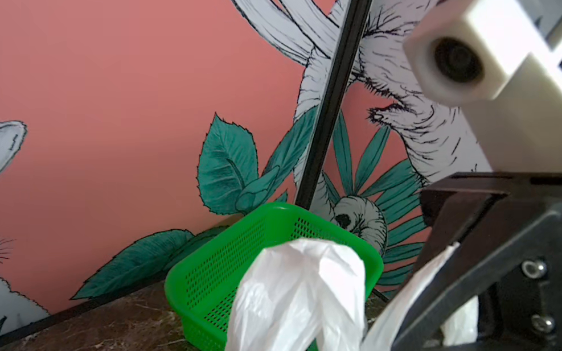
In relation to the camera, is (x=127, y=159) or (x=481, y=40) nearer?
(x=481, y=40)

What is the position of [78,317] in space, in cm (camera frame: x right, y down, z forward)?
(-31.2, 20.6, 56.7)

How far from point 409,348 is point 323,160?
2.651 feet

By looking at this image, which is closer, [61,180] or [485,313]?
[485,313]

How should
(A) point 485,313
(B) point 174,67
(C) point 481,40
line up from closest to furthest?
(C) point 481,40 < (A) point 485,313 < (B) point 174,67

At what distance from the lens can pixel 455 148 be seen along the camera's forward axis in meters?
0.72

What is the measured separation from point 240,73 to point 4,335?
52.9 cm

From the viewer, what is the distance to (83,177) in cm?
54.6

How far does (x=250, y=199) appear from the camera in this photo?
2.765ft

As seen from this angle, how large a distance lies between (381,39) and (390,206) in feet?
1.04

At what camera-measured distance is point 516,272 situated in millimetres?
140

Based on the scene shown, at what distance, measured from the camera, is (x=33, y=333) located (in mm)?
528

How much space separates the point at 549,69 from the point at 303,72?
684mm

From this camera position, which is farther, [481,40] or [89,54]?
[89,54]

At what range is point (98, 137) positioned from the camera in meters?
0.54

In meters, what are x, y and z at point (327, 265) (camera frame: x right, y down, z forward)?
(0.017, 0.032, 0.142)

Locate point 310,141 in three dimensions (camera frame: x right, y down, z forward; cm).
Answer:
(6.7, -7.0, 90.8)

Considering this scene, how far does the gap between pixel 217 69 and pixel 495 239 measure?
57.4cm

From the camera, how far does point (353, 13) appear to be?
80.6cm

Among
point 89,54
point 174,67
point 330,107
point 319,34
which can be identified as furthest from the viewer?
point 330,107

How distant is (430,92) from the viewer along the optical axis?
0.515 feet

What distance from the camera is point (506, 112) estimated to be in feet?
0.50

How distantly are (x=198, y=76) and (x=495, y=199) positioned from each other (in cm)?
54.1
